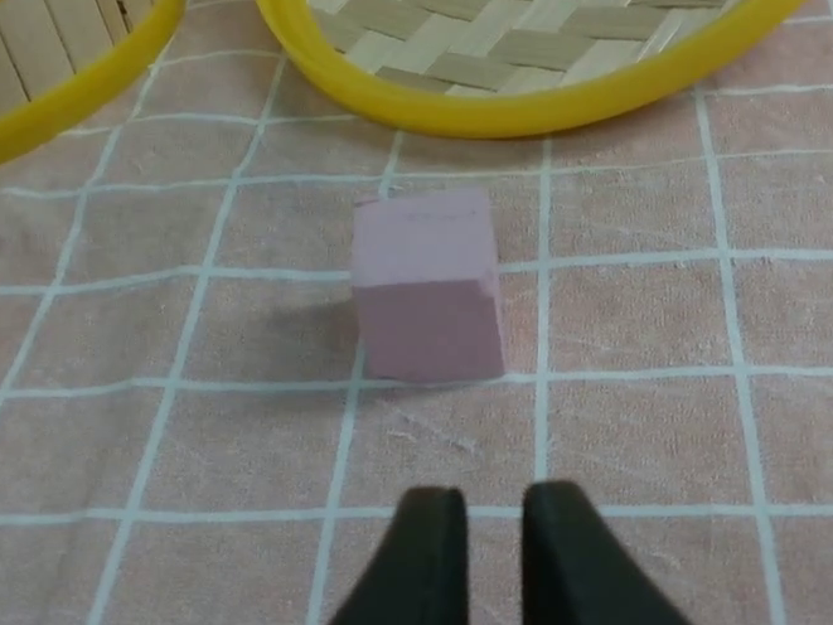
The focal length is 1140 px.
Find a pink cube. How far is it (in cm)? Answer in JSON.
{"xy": [425, 277], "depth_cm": 26.4}
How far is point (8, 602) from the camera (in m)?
0.255
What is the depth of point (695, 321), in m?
0.289
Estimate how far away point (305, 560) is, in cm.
25.3
